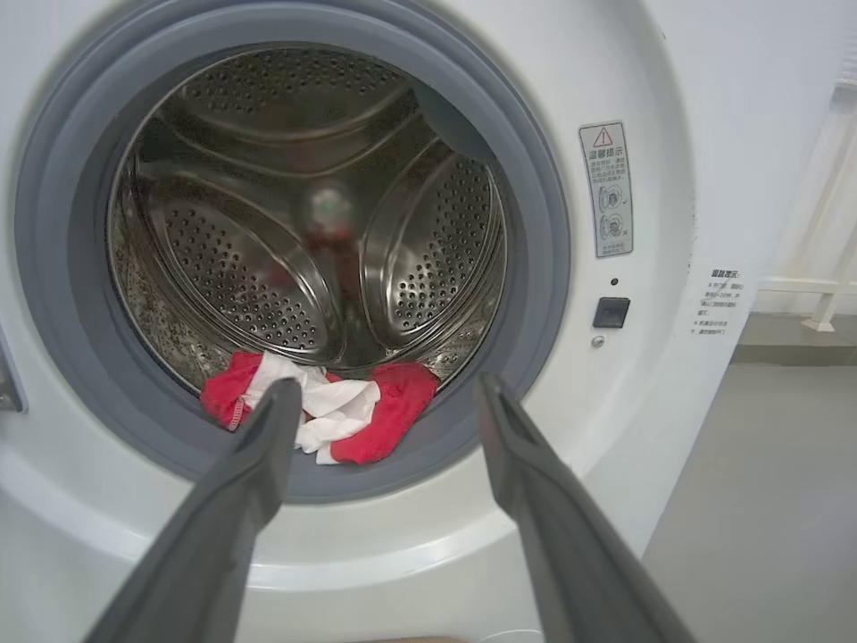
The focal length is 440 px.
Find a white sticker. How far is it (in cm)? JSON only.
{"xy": [601, 137], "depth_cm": 23.8}
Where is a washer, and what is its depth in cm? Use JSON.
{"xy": [5, 101], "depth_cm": 19.4}
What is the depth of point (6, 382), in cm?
24.8
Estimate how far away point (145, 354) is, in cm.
31.6
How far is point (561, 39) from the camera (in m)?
0.214
